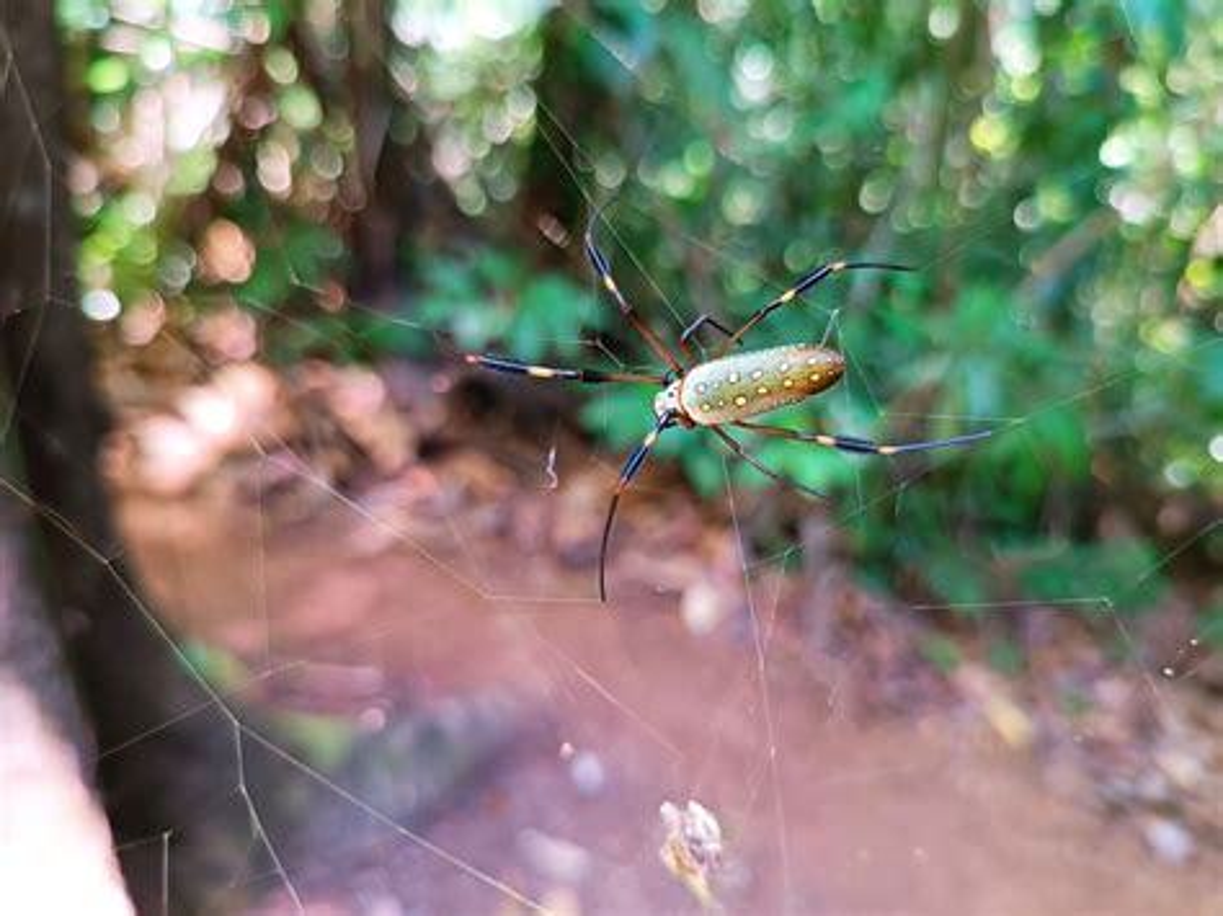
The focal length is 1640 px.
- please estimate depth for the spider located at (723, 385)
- roughly 25.1 centimeters
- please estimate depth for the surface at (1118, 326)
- roughly 31.3 centimeters
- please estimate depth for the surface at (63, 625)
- roughly 26.2 centimeters
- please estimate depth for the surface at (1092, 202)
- roughly 31.6 centimeters
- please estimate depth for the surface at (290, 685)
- roughly 26.3 centimeters
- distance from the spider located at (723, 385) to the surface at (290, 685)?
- roughly 8.4 centimeters
